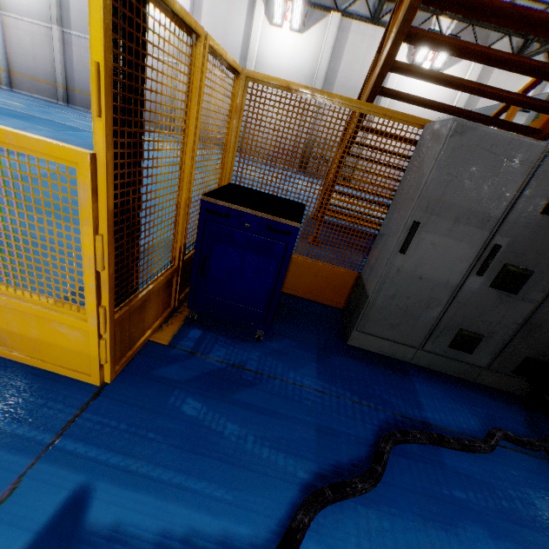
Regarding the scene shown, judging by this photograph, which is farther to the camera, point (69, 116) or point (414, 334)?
point (69, 116)

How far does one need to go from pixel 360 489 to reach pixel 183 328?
1815 millimetres

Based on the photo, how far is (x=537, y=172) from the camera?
2080 mm

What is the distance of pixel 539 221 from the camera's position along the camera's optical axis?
7.26 ft

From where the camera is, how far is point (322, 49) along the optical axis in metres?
15.3

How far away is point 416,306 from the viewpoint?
2669 mm

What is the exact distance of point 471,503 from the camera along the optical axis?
1.81m

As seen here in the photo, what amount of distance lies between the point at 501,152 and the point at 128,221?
270cm

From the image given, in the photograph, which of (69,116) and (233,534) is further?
(69,116)

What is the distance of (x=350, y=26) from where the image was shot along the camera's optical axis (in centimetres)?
1488

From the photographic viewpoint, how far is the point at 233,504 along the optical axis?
4.89ft

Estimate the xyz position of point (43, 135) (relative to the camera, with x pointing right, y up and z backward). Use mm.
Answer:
(-7108, 4293, -8575)

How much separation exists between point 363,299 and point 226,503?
206cm

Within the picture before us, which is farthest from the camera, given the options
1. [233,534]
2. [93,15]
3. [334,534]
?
[334,534]

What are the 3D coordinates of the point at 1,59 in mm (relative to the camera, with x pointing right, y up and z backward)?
(-17486, 13753, -17811)

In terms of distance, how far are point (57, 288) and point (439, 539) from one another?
346 cm

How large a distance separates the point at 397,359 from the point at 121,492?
8.64 ft

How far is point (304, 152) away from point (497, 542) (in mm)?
18628

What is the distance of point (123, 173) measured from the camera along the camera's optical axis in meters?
1.65

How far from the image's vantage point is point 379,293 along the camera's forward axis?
8.75 feet

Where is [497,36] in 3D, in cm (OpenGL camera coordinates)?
(1143, 1218, -1426)

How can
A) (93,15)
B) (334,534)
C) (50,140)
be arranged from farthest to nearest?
1. (334,534)
2. (50,140)
3. (93,15)

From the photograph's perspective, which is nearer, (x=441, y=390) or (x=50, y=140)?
(x=50, y=140)
